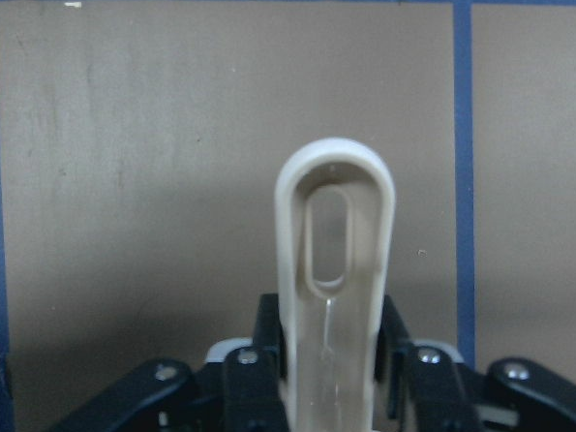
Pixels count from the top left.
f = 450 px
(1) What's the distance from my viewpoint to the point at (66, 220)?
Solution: approx. 22.2 centimeters
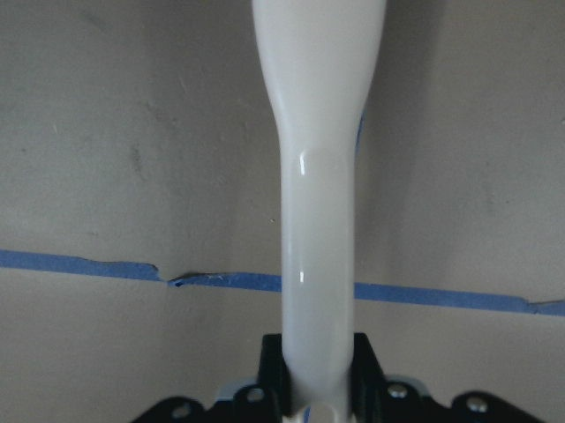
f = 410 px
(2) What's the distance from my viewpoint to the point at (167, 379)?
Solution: approx. 23.5 centimeters
